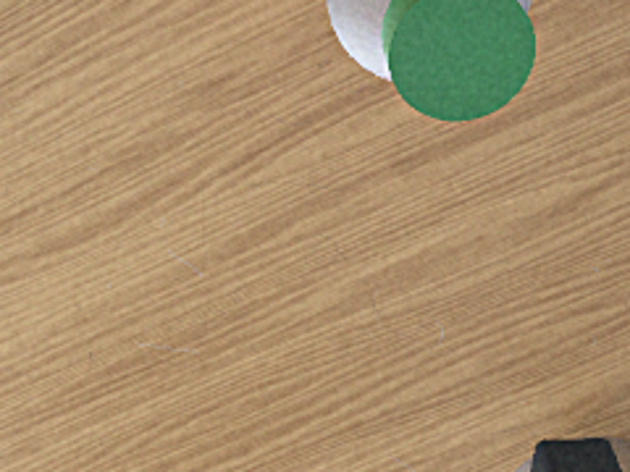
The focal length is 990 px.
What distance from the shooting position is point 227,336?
0.400 metres

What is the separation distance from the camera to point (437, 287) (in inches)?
15.47

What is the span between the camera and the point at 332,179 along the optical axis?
1.194 feet

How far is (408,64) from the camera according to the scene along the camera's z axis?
0.199 metres

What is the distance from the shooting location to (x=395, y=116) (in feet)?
1.152
